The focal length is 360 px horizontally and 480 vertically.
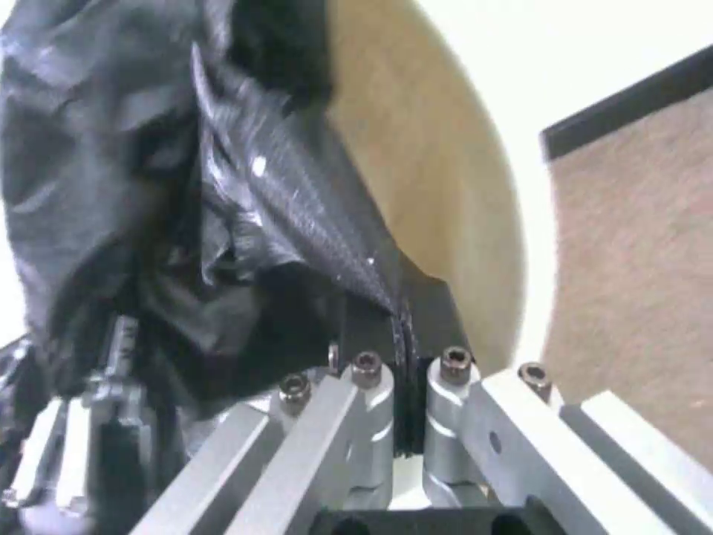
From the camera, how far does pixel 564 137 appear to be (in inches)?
22.28

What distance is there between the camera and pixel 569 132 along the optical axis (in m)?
0.560

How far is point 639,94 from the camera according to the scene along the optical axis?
0.518 meters

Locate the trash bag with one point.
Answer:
(222, 193)

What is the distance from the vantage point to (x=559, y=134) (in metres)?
0.563

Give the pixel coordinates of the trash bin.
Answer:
(439, 193)

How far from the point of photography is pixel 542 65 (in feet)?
1.569
